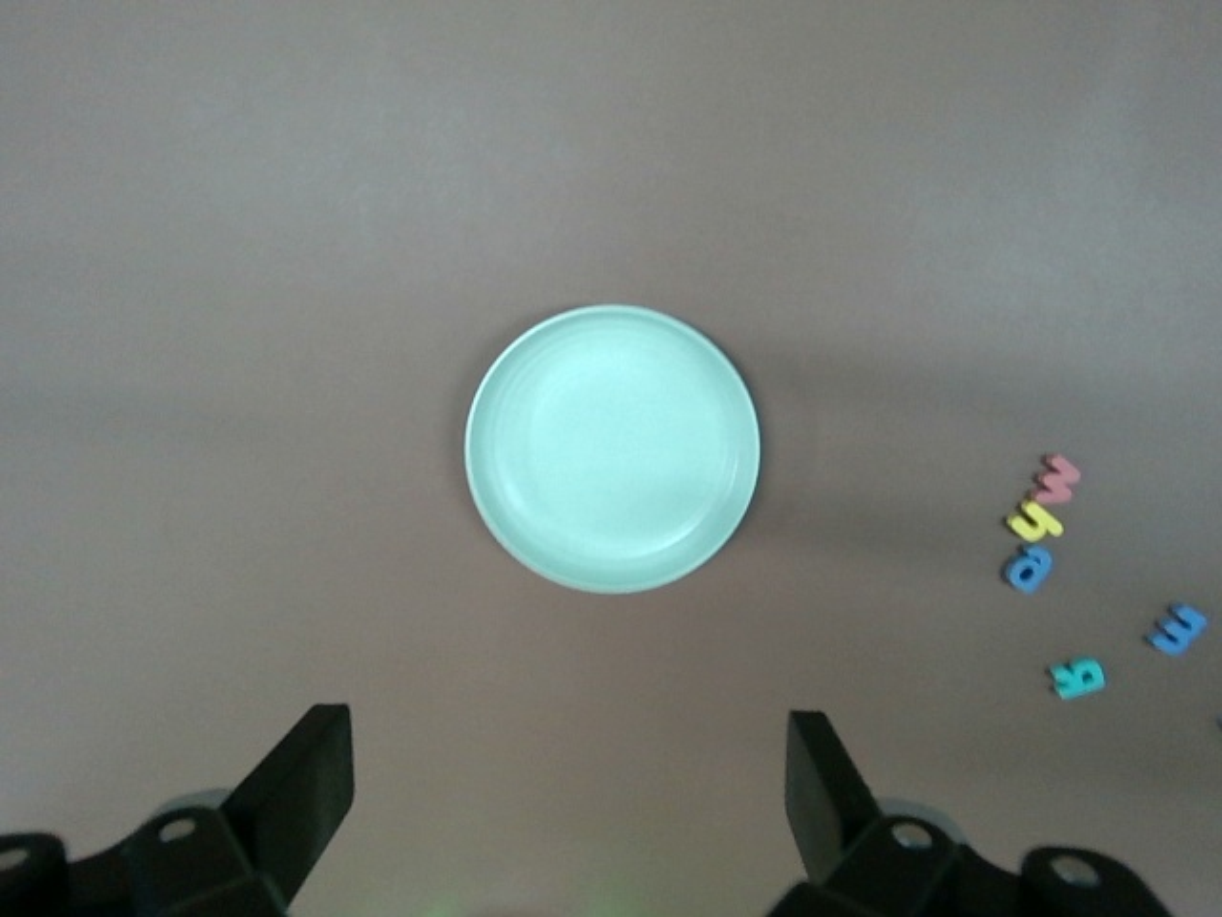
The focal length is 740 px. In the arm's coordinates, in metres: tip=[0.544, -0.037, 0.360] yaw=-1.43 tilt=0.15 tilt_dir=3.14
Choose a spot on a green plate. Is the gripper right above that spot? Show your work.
Green plate: pixel (613, 428)
Where the gripper would land: (612, 433)
Gap right in the picture ≈ 0.002 m
Gap up in the picture ≈ 0.004 m
Picture right, in the arm's axes = (cos(yaw), sin(yaw)) = (cos(-1.43), sin(-1.43)) = (0.140, -0.990)
Picture up, in the arm's axes = (-sin(yaw), cos(yaw)) = (0.990, 0.140)
Move = gap right · picture right + gap up · picture up = 0.002 · (0.140, -0.990) + 0.004 · (0.990, 0.140) = (0.004, -0.001) m
New position = tip + move = (0.544, -0.037) + (0.004, -0.001) = (0.548, -0.038) m
Length of the move = √(0.004² + (-0.001)²) = 0.004 m
Lined up (within 0.02 m)? 0.004 < 0.02, so yes
